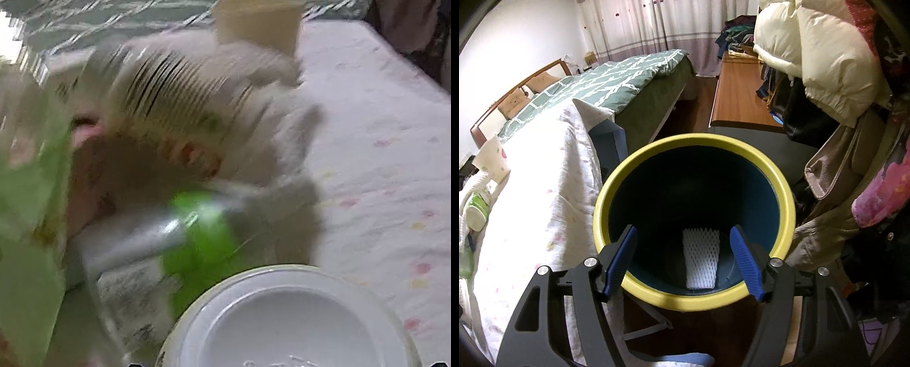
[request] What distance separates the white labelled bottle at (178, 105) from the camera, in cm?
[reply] 17.1 centimeters
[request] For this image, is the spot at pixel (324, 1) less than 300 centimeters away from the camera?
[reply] Yes
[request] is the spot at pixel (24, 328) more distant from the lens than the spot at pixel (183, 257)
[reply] No
